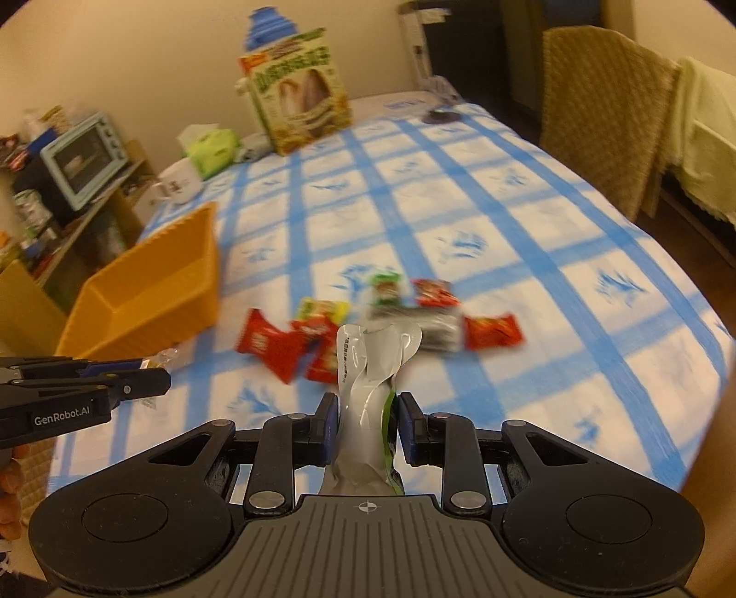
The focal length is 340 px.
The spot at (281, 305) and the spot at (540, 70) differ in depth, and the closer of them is the spot at (281, 305).
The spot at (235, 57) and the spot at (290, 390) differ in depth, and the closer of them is the spot at (290, 390).
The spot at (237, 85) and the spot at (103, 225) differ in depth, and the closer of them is the spot at (237, 85).
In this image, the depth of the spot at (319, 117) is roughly 65 cm.
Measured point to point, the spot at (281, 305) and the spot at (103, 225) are 124 cm apart.
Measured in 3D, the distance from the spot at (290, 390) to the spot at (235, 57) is 138 cm.
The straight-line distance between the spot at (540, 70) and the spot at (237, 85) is 240 cm.
